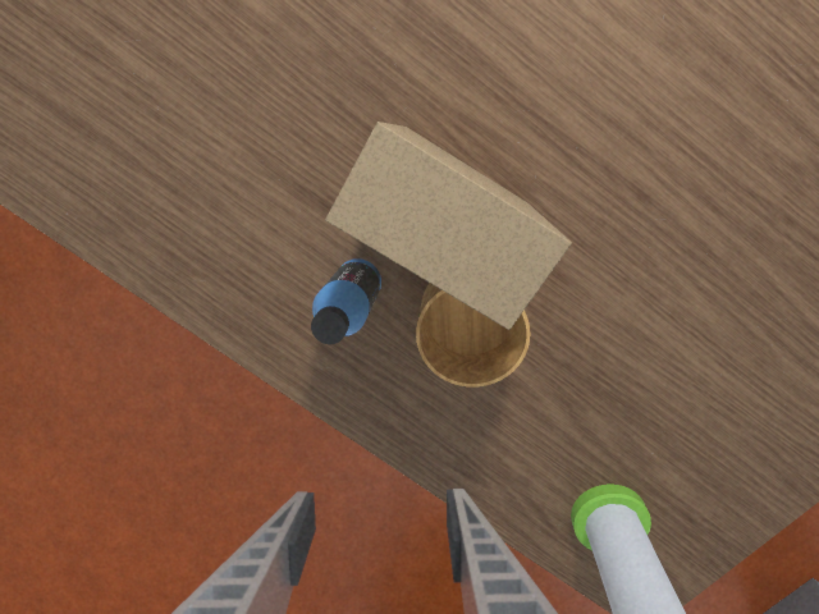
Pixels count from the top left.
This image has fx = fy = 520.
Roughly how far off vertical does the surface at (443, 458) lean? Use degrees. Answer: 90°
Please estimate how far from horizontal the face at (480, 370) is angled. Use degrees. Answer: 90°
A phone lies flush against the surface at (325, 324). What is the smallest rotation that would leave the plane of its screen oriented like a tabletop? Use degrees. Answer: 0°
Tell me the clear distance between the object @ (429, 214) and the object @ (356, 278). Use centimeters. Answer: 6.9 cm
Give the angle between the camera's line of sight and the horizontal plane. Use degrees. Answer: 71°
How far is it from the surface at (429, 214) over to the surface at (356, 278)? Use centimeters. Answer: 17.7 cm
